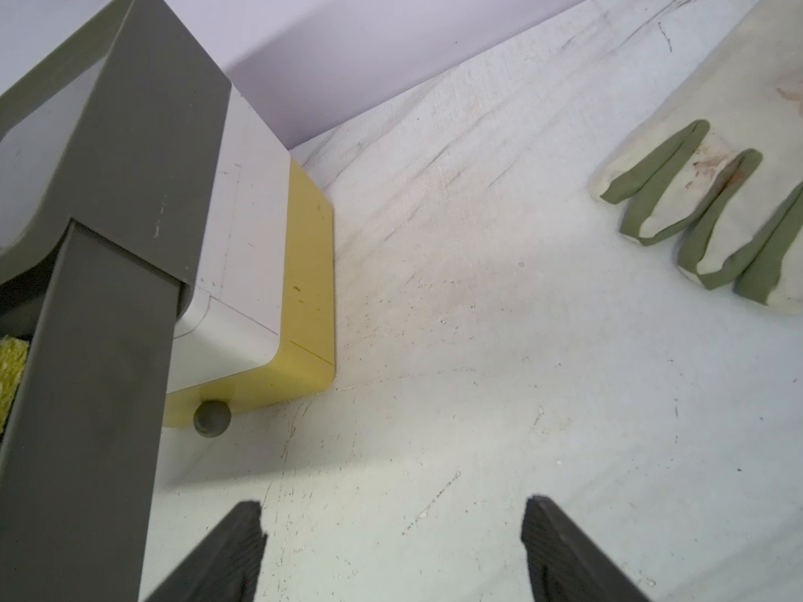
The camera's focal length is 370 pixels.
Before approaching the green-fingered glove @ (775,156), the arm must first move 24.3 centimeters to the right and 6.5 centimeters up.
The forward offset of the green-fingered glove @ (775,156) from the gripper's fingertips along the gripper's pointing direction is 18.7 centimeters.
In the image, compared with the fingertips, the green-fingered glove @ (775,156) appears higher.
